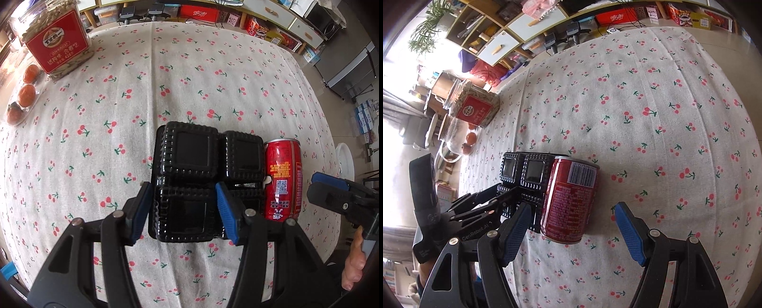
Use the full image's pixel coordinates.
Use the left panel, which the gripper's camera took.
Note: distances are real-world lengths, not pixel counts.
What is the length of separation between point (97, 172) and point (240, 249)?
0.181 meters

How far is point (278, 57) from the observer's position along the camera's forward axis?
235mm

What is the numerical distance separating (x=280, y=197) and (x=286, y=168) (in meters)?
0.028

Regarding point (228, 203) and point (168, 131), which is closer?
point (228, 203)

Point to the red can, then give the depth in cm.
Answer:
[283, 180], 11.2 cm

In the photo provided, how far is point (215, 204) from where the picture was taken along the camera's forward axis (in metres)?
0.108

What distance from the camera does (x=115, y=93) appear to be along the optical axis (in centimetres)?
15.5

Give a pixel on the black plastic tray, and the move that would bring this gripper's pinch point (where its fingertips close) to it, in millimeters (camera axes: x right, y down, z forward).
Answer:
(204, 180), offset (17, -10, -17)

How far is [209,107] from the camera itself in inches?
6.74

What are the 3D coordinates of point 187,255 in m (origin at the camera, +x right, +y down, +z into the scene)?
(0.003, 0.110, 0.121)

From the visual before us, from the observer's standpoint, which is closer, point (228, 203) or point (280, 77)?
point (228, 203)

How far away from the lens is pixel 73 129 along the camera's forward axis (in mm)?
137

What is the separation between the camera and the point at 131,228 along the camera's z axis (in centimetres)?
6.7

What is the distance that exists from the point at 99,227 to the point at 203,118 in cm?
14.9

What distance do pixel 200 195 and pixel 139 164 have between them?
68 mm

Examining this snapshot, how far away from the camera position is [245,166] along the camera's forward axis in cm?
12.0

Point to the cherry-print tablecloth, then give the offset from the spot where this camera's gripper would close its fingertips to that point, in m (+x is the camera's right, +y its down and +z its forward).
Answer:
(118, 107), offset (-0.074, -0.083, 0.021)

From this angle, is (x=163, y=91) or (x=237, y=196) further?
(x=163, y=91)

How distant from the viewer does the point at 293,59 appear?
0.869 feet

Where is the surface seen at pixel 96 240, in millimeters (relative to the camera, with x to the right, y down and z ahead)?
(-51, 53, 61)
